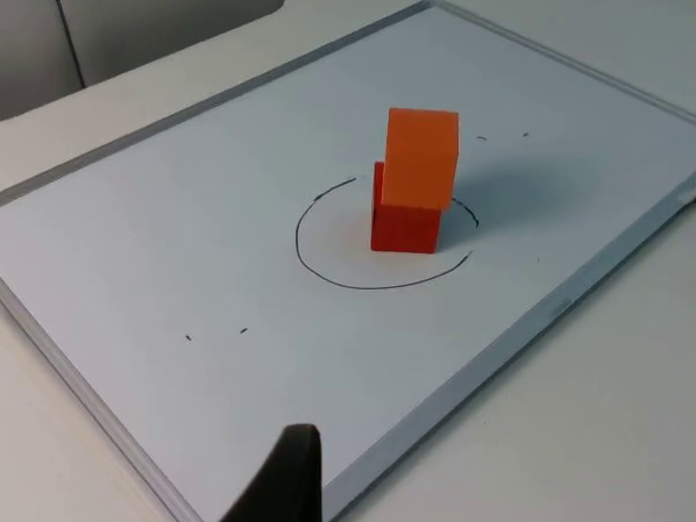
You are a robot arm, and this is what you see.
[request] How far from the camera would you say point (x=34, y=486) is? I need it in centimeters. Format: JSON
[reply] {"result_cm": 41.8}
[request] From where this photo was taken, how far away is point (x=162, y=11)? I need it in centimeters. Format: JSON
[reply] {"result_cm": 80.3}
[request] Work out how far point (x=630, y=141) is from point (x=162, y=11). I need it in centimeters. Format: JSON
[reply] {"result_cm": 51.4}
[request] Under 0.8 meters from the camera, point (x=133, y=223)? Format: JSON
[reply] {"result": true}
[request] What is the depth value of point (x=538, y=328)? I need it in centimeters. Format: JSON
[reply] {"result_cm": 49.8}
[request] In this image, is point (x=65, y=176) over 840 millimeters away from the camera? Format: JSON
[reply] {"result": false}
